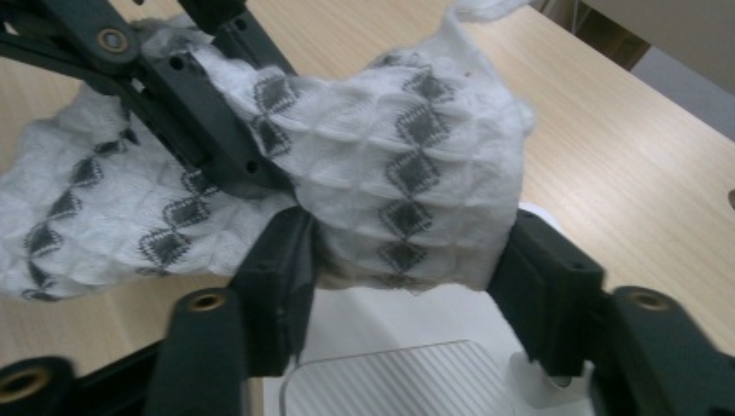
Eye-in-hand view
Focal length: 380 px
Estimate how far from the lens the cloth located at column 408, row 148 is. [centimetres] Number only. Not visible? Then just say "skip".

7.2

